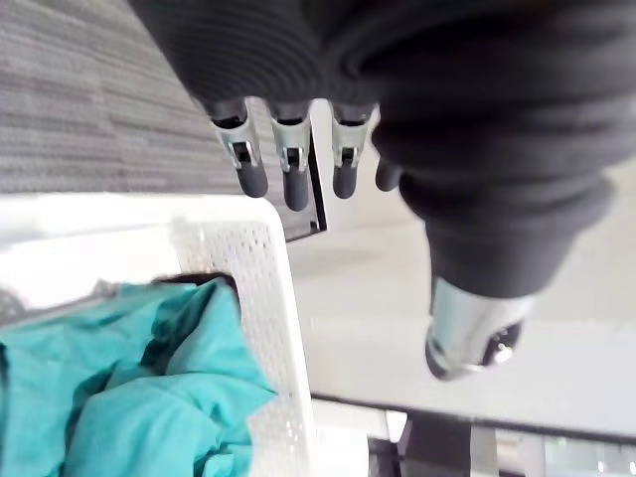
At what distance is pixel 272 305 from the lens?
0.276 meters

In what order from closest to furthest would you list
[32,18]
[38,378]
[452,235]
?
[452,235] → [38,378] → [32,18]

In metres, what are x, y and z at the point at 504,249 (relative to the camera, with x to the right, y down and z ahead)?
(0.038, 0.001, 0.063)

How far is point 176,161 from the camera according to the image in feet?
2.981

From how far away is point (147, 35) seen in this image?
876 mm

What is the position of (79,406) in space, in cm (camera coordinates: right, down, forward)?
(-13.4, 8.7, 16.3)

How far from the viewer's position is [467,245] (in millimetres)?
66

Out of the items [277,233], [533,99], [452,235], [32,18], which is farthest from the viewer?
[32,18]

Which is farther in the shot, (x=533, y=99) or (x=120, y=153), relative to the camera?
(x=120, y=153)

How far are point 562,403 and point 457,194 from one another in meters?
0.298

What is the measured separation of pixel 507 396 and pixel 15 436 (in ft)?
1.104

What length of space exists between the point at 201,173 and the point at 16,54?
1.583 ft

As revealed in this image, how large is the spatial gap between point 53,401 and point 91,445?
1.24 inches

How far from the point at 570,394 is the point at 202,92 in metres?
0.339

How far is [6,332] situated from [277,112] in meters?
0.181

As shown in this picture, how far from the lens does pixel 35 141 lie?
0.597 meters

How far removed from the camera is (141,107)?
82.6 cm

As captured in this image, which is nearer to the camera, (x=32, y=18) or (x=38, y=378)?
(x=38, y=378)

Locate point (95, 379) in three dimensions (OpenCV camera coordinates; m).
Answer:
(-0.137, 0.079, 0.179)

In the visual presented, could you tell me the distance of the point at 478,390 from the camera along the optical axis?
0.920 ft

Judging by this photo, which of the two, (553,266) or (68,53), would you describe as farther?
(68,53)

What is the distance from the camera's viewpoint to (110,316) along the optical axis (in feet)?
0.670

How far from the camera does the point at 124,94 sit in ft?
2.582
